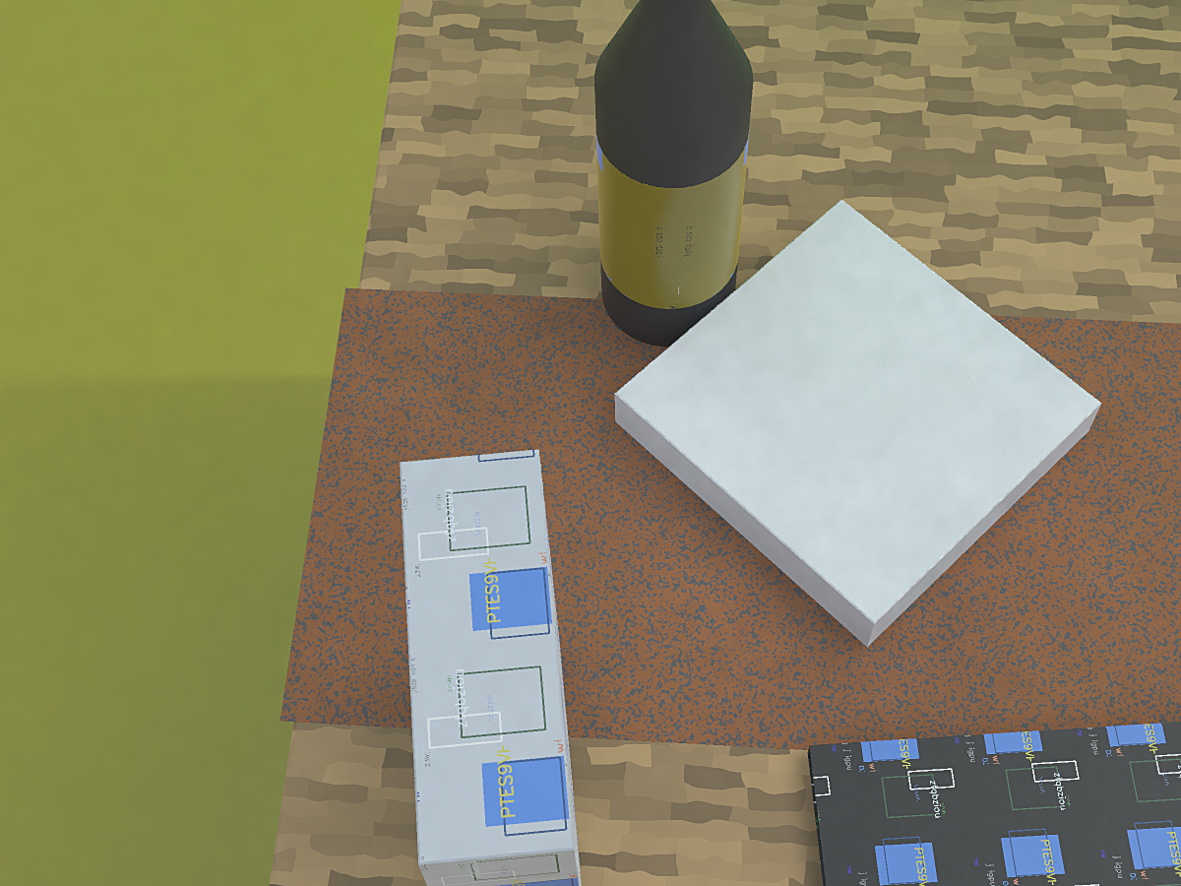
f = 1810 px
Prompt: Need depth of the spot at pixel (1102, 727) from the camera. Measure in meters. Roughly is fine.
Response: 0.89 m

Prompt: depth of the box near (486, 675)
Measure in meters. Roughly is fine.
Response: 0.69 m

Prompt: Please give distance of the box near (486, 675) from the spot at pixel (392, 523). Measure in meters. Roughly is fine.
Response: 0.29 m

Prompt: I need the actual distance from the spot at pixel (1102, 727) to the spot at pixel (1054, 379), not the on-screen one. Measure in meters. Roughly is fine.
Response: 0.19 m

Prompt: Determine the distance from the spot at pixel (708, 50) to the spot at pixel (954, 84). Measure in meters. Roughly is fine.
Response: 0.32 m

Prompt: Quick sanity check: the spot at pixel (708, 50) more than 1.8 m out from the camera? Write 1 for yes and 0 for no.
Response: 0

